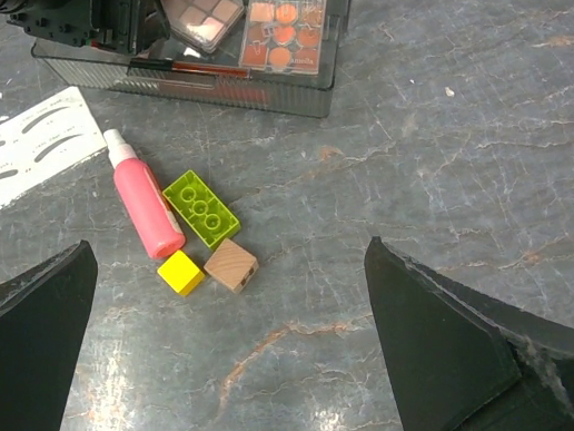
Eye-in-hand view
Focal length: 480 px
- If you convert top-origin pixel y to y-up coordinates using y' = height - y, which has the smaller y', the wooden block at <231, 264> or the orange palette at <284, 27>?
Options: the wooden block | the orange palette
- the wooden block
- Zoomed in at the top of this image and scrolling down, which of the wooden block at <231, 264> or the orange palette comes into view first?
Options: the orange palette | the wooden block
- the orange palette
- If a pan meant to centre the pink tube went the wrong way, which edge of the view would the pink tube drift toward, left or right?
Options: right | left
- left
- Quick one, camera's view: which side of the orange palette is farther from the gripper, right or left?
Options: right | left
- right
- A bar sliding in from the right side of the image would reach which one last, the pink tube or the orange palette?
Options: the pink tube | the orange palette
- the pink tube
